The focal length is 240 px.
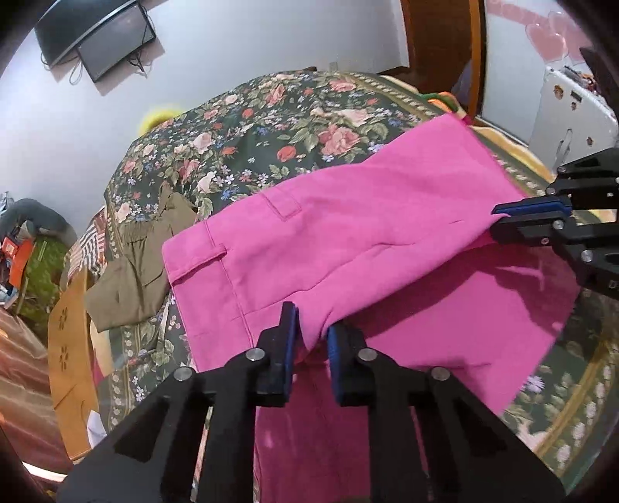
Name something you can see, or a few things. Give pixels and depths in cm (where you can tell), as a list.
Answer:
- olive garment (132, 271): 34.6 cm
- flowered bedspread (271, 128): 33.6 cm
- dark screen (112, 43)
- wooden board (70, 348)

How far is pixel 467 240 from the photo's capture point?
0.383ft

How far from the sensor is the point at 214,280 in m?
0.147

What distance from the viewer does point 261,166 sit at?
0.990 feet

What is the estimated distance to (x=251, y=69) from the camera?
1.121 meters

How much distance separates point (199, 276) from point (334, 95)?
0.423 metres

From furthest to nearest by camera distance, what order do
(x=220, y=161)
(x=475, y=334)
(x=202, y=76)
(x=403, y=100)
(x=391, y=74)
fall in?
(x=391, y=74)
(x=202, y=76)
(x=403, y=100)
(x=220, y=161)
(x=475, y=334)

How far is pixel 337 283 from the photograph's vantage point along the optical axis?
0.425 feet

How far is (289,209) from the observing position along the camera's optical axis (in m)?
0.166

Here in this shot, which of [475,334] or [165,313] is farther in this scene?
[165,313]

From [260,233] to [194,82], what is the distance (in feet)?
4.588

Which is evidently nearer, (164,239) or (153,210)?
(164,239)

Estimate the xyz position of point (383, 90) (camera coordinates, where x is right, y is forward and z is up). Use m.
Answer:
(0.140, 0.371, 0.307)

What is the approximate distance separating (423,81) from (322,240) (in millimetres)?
2241

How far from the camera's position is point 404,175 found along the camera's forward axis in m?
0.184

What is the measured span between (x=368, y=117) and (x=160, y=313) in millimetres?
445

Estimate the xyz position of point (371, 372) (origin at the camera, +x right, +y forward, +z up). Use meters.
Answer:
(0.020, 0.069, -0.040)

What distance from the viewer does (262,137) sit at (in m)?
0.329
